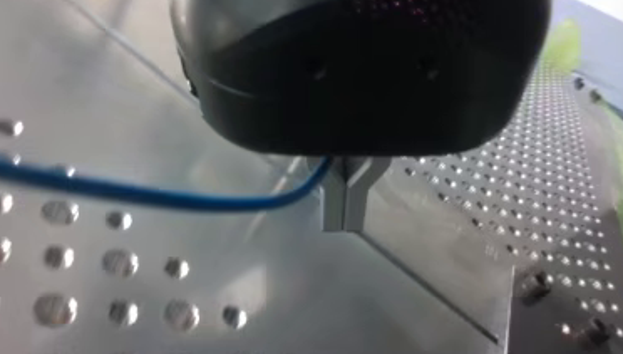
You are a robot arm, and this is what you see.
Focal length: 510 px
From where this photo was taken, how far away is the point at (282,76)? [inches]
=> approx. 3.1 in
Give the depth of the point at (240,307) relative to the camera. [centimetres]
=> approx. 13.4 cm
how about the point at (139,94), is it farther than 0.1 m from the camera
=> yes
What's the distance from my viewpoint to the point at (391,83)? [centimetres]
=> approx. 8.1 cm
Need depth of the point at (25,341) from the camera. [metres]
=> approx. 0.100 m
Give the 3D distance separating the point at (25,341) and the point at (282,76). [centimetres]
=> approx. 7.4 cm
